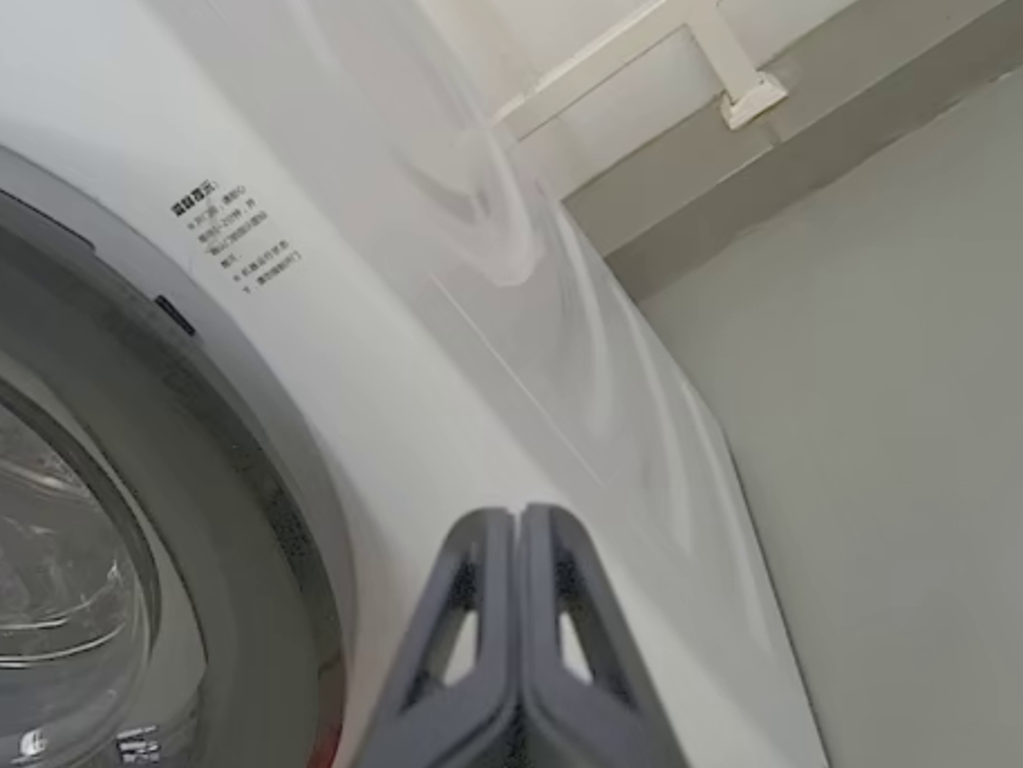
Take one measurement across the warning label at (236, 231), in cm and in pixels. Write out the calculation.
Actual size ~ 4.7 cm
Opposite edges: (197, 184), (276, 279)
Size in pixels = sqrt((276 - 197)**2 + (279 - 184)**2) = 124 px
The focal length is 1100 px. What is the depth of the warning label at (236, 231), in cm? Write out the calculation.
Distance from the camera = focal length * actual size / size in pixels = 1100 * 4.7 / 124 = 41.7 cm
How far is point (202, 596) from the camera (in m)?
0.495
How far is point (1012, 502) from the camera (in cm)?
76.1
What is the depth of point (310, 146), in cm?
46.0
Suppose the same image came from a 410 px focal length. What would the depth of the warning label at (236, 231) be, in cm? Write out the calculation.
Distance from the camera = focal length * actual size / size in pixels = 410 * 4.7 / 124 = 15.5 cm
